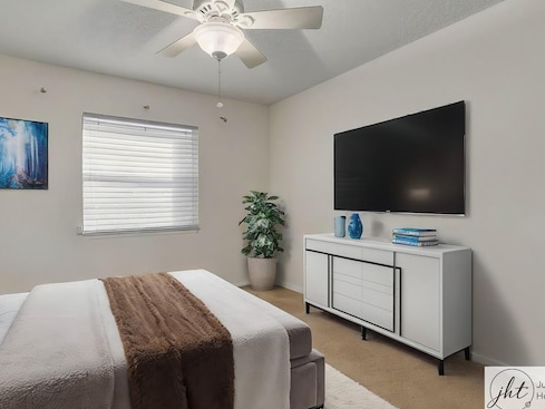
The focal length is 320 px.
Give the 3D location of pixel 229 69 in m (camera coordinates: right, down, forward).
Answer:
(-0.48, -1.46, 3.46)

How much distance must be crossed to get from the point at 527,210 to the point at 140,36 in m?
3.26

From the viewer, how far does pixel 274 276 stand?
451cm

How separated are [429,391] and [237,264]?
2.91m

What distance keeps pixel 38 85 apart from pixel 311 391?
3.73m

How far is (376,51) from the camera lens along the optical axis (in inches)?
123

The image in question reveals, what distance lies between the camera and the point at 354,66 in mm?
3446

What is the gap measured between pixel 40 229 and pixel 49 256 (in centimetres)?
31

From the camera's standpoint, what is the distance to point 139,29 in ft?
8.48

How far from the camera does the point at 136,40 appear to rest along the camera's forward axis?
9.10 ft

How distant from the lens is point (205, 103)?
4284mm

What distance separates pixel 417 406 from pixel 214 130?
364 cm

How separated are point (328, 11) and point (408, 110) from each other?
1.19m

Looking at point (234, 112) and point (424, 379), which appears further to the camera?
point (234, 112)

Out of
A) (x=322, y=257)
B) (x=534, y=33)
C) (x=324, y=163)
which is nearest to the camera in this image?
(x=534, y=33)

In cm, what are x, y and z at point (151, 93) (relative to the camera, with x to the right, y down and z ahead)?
(-150, -137, 387)

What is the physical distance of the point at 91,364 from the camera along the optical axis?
1.34m

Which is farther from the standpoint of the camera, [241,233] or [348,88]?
[241,233]

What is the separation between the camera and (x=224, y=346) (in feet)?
5.17

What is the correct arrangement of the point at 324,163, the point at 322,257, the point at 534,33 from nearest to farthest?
the point at 534,33, the point at 322,257, the point at 324,163

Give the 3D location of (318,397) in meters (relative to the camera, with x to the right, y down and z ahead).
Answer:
(0.26, 1.10, 1.89)

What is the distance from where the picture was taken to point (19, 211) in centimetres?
315

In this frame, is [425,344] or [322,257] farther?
[322,257]
